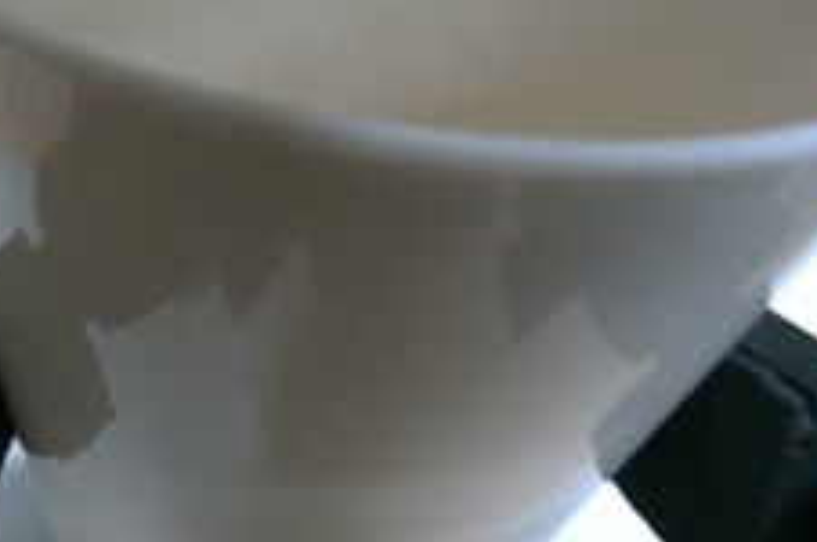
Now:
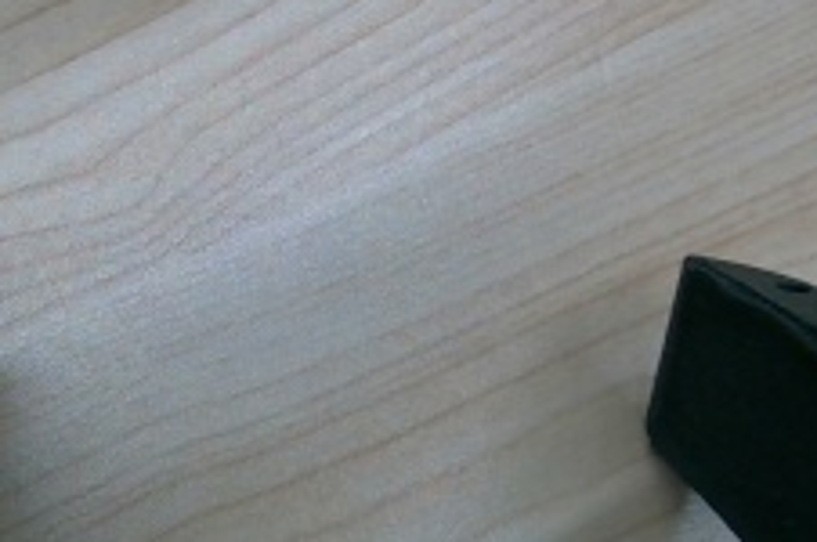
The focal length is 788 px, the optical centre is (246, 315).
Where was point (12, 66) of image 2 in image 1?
out of view
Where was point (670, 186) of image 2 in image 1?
out of view
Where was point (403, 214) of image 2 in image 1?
out of view
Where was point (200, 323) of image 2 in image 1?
out of view
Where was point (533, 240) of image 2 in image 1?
out of view
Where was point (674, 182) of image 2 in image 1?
out of view
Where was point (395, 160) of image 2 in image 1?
out of view
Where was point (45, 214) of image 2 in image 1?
out of view
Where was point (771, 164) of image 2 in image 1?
out of view
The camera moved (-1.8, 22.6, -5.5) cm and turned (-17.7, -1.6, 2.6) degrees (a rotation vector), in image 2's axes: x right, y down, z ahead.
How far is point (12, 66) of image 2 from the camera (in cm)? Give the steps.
In image 1: out of view, so can't triangulate
Depth by eye: about 12.5 cm
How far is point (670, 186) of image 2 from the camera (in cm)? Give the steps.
In image 1: out of view, so can't triangulate
Depth by eye: about 11.9 cm
